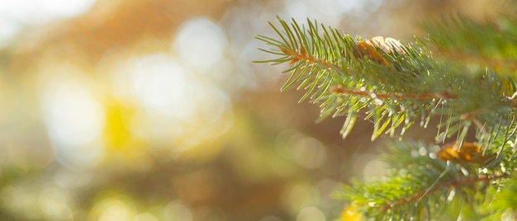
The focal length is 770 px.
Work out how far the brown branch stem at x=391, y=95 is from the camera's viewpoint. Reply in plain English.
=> Its depth is about 46.4 cm.
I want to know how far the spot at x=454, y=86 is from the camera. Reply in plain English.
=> Estimated at 45.6 cm.
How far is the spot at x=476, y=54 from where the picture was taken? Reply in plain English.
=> Maybe 43.1 cm.
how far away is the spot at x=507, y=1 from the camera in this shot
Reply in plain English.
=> Close to 43.9 cm.
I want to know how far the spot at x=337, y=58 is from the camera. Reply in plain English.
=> 47.8 cm from the camera.
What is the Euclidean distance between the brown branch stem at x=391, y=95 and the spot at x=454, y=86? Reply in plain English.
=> approx 3.7 cm
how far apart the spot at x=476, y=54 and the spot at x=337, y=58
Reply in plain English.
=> Just about 8.6 cm.
